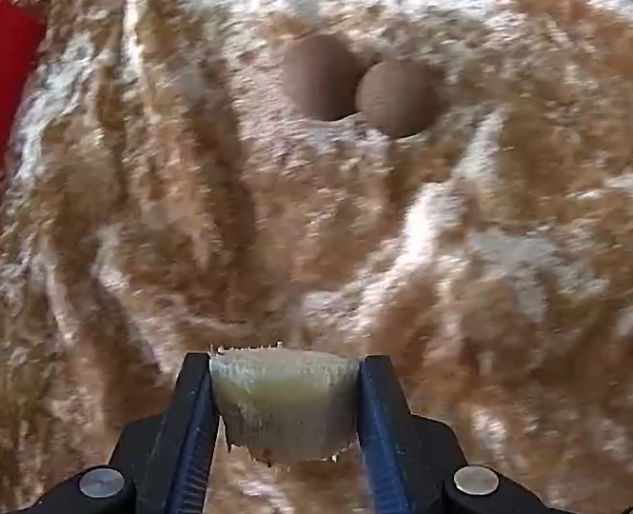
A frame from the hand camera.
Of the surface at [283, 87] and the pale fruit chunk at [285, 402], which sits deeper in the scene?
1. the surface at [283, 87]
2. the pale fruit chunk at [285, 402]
1. the surface at [283, 87]
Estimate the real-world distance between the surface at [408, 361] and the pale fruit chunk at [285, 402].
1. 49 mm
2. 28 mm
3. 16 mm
1. 49 mm
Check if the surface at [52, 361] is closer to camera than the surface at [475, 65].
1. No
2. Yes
1. No
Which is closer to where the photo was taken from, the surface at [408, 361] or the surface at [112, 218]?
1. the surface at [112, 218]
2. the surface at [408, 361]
2. the surface at [408, 361]
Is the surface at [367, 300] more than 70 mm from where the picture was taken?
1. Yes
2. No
1. Yes
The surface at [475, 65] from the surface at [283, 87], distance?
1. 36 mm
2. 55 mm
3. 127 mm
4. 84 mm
2. 55 mm
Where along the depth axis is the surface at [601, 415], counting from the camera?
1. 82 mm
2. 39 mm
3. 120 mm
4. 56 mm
3. 120 mm
